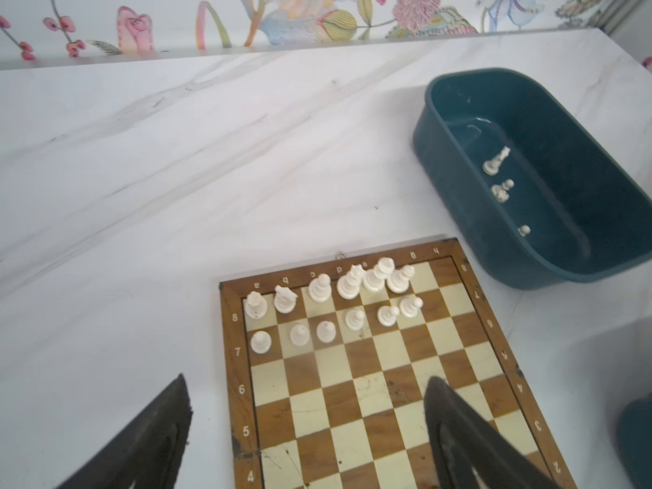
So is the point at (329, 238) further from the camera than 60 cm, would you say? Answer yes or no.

No.

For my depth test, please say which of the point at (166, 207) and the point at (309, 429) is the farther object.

Looks like the point at (166, 207).

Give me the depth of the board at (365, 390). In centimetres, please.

Roughly 22.0 cm.

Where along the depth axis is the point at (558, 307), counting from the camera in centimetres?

The camera is 29.7 cm from the point at (558, 307).

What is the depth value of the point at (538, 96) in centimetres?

34.4 cm, roughly.

